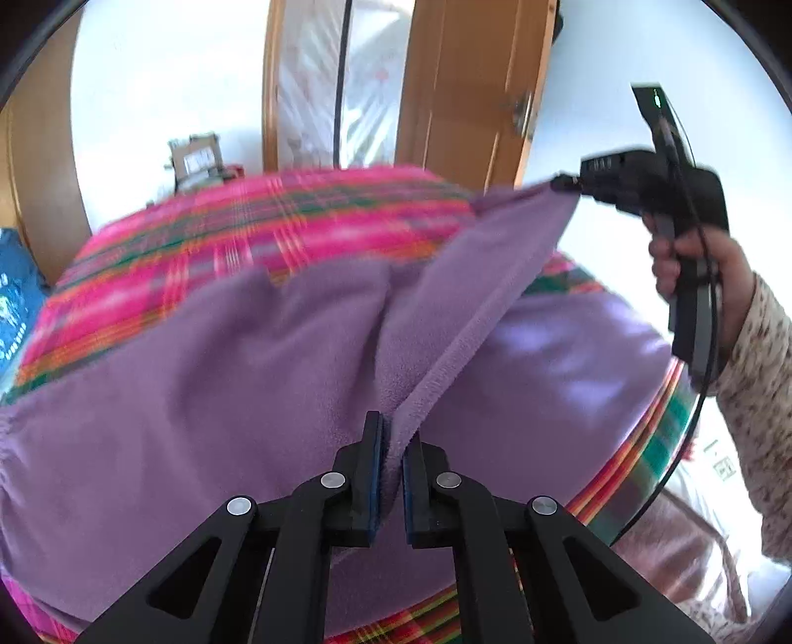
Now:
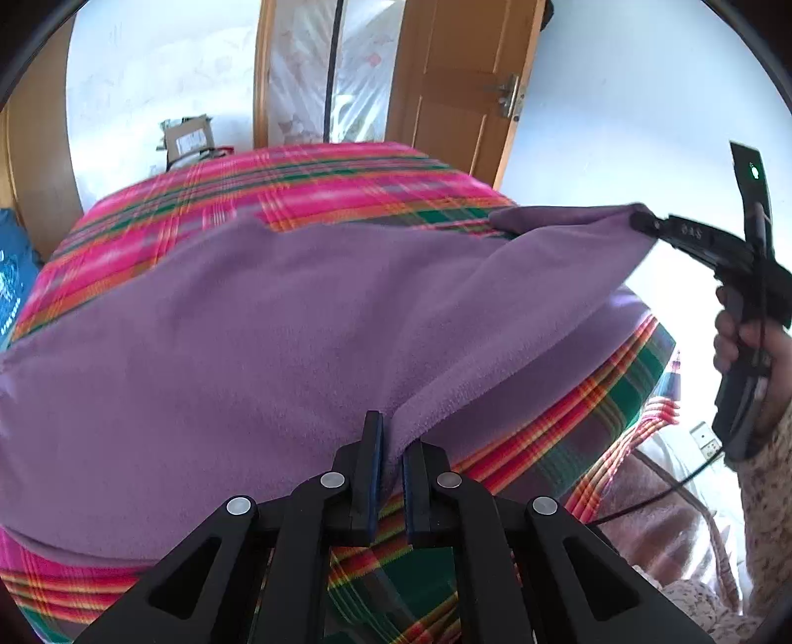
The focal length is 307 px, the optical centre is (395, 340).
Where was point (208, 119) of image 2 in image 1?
[216, 138]
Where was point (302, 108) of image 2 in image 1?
[311, 126]
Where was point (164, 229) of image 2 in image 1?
[172, 269]
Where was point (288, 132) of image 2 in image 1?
[297, 150]
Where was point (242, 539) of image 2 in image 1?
on the gripper
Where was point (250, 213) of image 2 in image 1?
[265, 256]
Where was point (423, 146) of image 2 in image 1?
[436, 167]
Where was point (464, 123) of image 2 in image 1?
[476, 141]
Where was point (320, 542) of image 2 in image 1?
on the gripper
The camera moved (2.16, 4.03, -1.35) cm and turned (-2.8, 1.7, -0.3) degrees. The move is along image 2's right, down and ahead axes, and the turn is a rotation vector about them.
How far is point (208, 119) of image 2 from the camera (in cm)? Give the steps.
Same point in image 1: (216, 138)
Lens distortion: too large to triangulate
Estimated depth ≈ 86.7 cm
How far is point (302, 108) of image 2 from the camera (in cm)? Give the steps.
Same point in image 1: (311, 126)
Lens distortion: too large to triangulate
Estimated depth ≈ 129.0 cm
